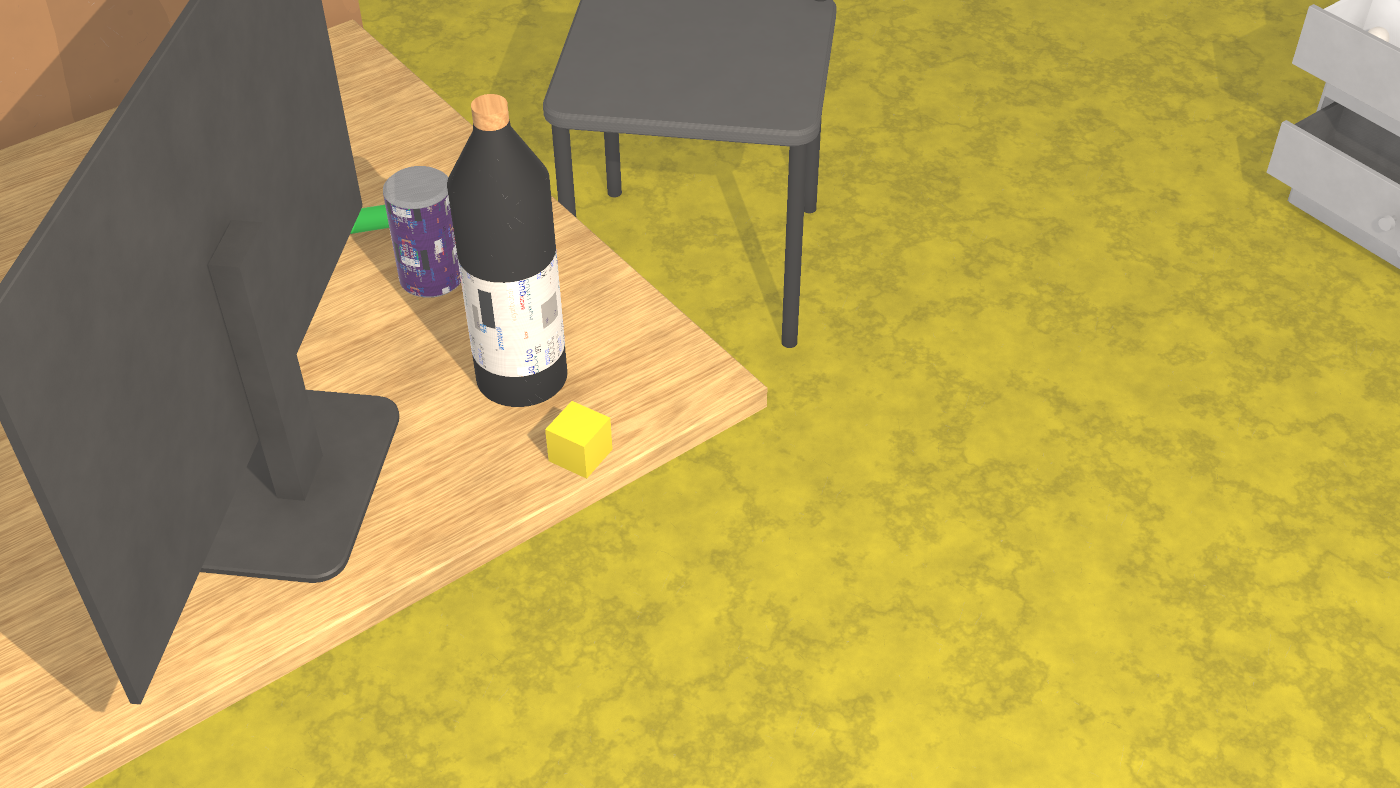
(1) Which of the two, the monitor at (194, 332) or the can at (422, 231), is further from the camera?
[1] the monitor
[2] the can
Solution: 2
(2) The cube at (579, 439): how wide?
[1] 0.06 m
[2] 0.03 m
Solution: 1
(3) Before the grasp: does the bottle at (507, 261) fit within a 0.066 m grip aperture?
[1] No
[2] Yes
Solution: 1
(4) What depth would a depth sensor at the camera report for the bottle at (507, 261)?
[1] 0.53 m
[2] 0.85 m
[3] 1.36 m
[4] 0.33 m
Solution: 3
